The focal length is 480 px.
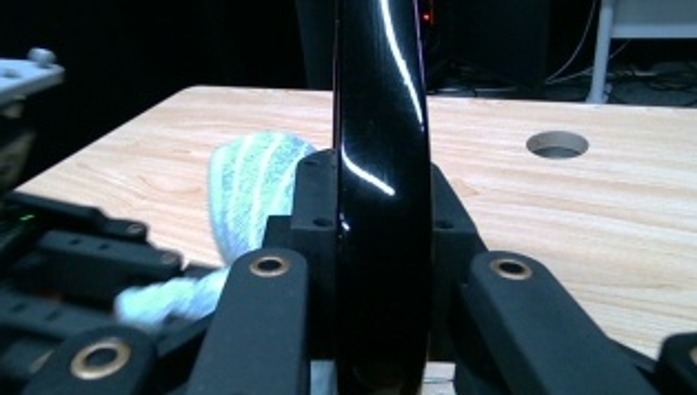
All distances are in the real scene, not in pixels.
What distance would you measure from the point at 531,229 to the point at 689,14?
5.169 ft

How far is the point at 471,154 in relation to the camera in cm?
44.1

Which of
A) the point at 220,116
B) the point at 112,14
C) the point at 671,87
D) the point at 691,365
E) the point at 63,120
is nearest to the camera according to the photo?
the point at 691,365

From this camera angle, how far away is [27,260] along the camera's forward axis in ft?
0.52

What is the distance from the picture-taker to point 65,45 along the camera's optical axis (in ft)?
3.55

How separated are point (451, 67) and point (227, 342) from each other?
2.00 metres

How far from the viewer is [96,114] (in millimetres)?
1180

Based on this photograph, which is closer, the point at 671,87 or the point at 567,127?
the point at 567,127

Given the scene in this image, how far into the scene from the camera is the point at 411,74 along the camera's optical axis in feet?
0.26

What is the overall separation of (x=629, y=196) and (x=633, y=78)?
1.78m

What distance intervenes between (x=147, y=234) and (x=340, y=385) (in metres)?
0.13

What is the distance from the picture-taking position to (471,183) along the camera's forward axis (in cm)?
40.4

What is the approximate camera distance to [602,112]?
46.2 centimetres

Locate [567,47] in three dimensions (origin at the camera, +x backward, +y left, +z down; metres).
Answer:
(-1.730, -0.775, -0.534)

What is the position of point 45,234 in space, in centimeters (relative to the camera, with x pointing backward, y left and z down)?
(-16.7, 10.9, 1.3)

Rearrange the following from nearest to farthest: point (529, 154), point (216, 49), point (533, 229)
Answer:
point (533, 229), point (529, 154), point (216, 49)

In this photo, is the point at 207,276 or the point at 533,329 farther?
the point at 207,276

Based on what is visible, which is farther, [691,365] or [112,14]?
[112,14]

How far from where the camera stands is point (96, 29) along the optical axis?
115.1 cm

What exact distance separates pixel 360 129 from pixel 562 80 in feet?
6.47

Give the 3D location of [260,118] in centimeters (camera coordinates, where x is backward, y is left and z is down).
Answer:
(-58.7, 10.8, -9.7)

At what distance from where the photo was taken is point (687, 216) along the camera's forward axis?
0.33 metres

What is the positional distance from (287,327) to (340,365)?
0.02 meters
